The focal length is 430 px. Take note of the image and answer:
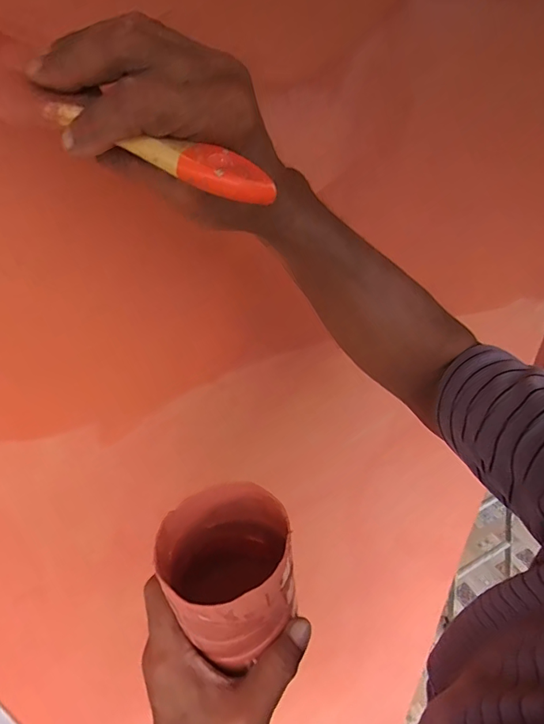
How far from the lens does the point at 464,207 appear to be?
0.521 meters

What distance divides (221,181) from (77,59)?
8.8cm

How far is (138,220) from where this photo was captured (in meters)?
0.387

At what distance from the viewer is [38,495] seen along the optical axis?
480mm

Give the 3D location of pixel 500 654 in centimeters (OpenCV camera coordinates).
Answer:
(14.3, 18.3, 26.7)

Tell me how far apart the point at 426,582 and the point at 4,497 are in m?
0.954

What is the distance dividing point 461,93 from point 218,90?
310mm

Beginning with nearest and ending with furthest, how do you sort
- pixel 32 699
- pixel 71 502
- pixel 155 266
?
1. pixel 155 266
2. pixel 71 502
3. pixel 32 699

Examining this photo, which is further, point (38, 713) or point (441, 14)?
point (38, 713)

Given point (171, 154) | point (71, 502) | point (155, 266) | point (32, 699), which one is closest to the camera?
point (171, 154)

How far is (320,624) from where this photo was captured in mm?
1093

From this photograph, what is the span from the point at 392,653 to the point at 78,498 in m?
1.048

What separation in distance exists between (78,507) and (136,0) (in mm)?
542

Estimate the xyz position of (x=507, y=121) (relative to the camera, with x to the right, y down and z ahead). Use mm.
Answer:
(190, -195, 345)

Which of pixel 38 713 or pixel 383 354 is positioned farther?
pixel 38 713

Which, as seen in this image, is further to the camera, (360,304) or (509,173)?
(509,173)

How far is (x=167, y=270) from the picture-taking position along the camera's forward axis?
1.369 ft

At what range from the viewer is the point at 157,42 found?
0.204 m

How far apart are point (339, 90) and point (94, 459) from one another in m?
0.461

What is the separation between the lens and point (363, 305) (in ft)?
1.108

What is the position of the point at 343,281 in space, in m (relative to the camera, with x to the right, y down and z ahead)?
(0.053, -0.061, 0.321)

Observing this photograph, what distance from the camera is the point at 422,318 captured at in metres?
0.357

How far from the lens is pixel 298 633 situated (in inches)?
11.34
